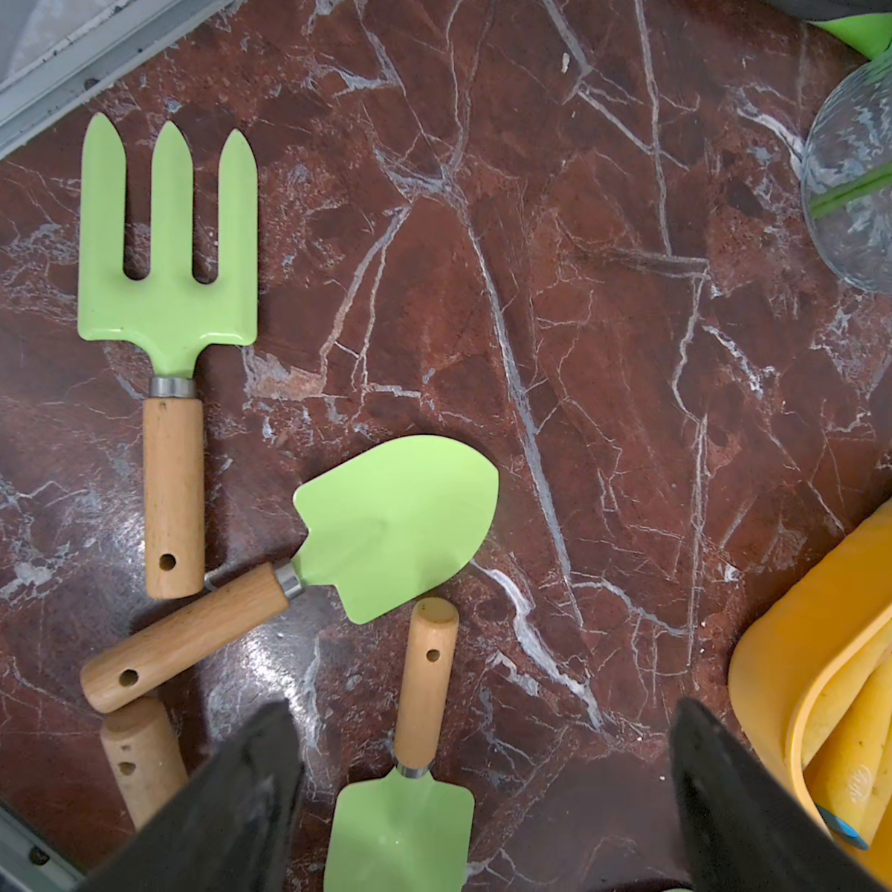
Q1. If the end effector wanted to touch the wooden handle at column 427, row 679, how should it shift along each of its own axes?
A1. left by 27 mm; down by 121 mm; forward by 109 mm

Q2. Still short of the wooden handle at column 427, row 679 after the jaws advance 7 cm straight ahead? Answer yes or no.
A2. yes

